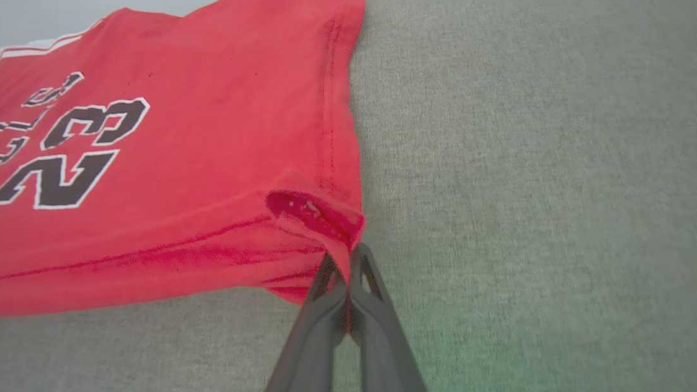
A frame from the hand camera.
The difference in camera distance, the point at (118, 34) minus the point at (394, 79), is 63 millimetres.
The point at (293, 55) lies at roughly 211 millimetres from the camera.
The camera is separated from the point at (412, 76) by 200 millimetres.
The point at (118, 34) and the point at (308, 128) sit about 219 millimetres from each other.
From the lens, the point at (606, 182) is about 149 millimetres away.
The camera is separated from the point at (308, 128) by 171 millimetres.
From the viewpoint of this photo, the point at (156, 238) is 149 millimetres away.
